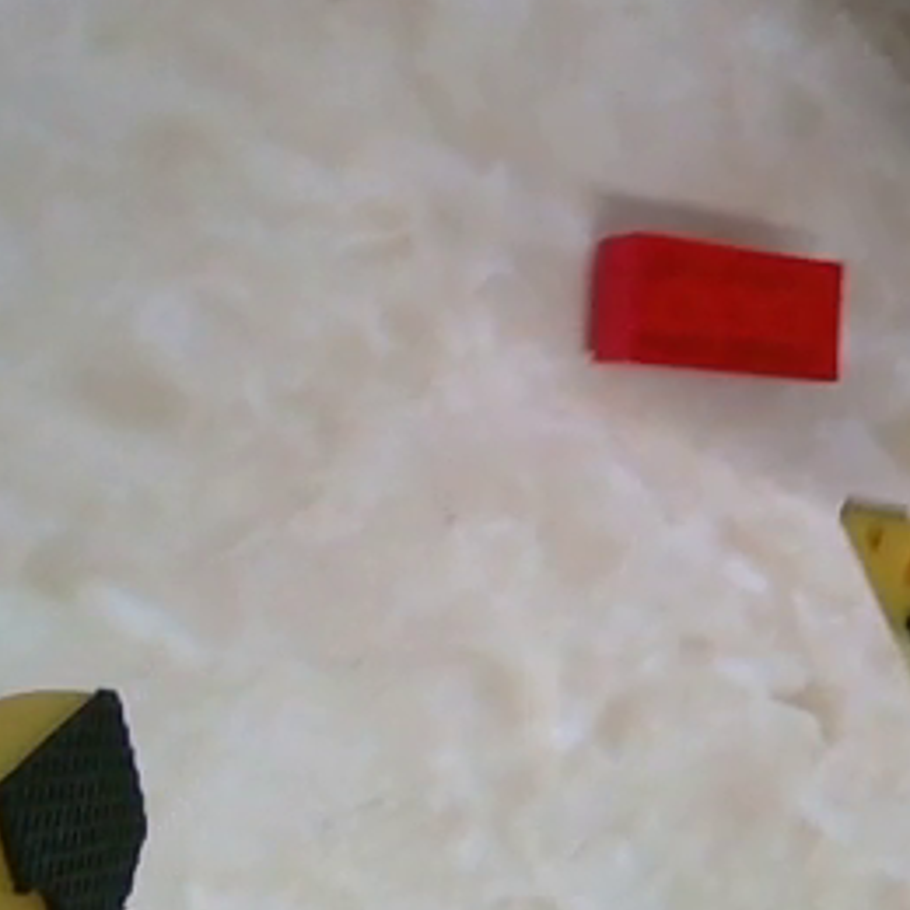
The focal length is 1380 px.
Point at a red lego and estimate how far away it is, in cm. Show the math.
Pixel: (684, 302)
Edges: (711, 368), (722, 246)
Size in the image = √((722 - 711)² + (368 - 246)²) = 122 px
True size ≈ 3.0 cm
Distance = focal length × true size / size in the image = 1380 × 3.0 / 122 = 33.9 cm
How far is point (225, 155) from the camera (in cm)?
30.1
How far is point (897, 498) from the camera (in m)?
0.394
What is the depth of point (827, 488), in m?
0.381
